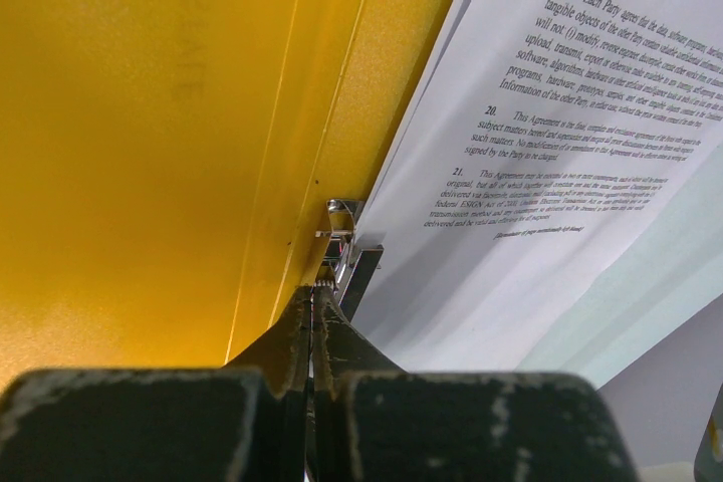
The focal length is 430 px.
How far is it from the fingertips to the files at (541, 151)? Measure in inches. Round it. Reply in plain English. The straight-line distance between the gripper tips and the files at (541, 151) is 4 inches.
